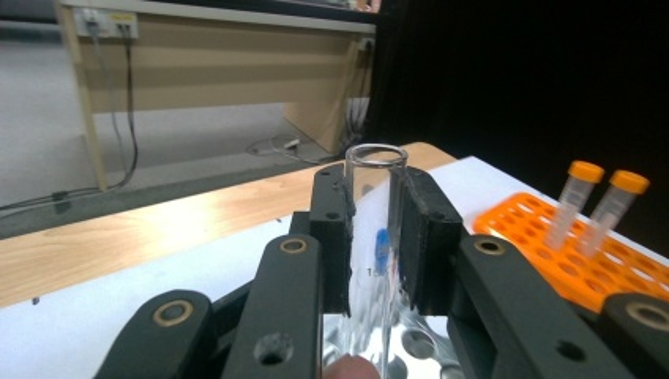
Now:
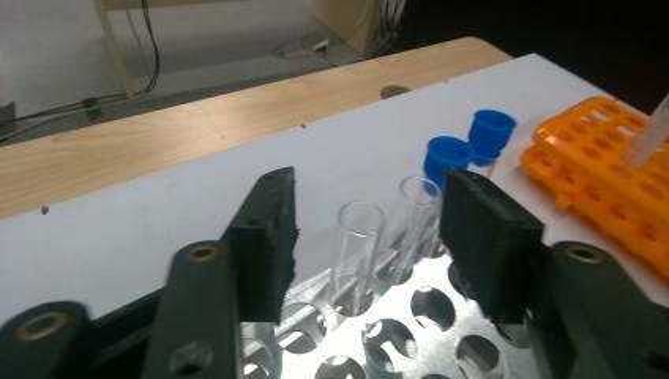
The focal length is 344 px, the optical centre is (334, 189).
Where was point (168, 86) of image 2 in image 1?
[142, 180]
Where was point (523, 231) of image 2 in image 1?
on the gripper
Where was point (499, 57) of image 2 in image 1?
[445, 159]
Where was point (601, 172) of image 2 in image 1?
[528, 255]
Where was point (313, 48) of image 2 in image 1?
[285, 146]
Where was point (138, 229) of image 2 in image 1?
[125, 317]
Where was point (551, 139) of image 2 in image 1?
[487, 229]
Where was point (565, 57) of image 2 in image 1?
[505, 156]
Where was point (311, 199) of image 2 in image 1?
hidden
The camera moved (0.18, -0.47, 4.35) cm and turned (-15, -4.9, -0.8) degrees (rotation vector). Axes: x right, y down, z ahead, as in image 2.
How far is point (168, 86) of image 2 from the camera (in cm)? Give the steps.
In image 1: (142, 180)
Lens distortion: small
With the camera's turn undone = (142, 180) rotated by (15, 4.9, 0.8) degrees = (173, 87)
Shift in x = 173 − 168 = 5 px, too small to triangulate
Estimated depth ≈ 145.3 cm
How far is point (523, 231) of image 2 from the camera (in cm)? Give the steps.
In image 1: it moves with the camera, so can't triangulate
Estimated depth ≈ 7.0 cm
